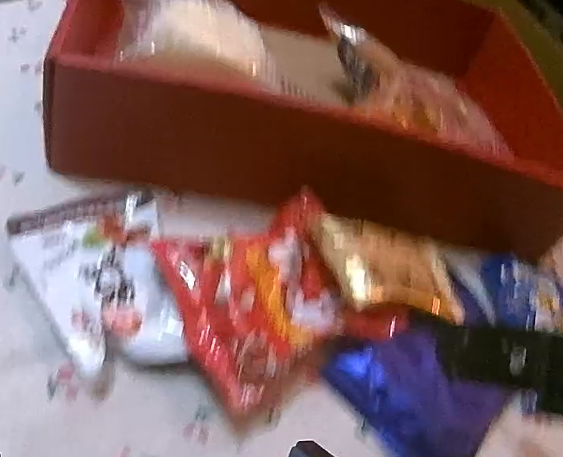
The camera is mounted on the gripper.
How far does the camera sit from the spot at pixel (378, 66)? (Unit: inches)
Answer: 13.1 in
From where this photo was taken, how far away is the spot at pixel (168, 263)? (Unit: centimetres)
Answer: 22.8 cm
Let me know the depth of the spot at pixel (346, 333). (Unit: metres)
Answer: 0.251 m
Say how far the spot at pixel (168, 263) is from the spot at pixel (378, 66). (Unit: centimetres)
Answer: 18.1 cm
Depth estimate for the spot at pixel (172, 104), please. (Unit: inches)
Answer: 9.7 in
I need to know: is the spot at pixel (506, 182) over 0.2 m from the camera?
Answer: yes
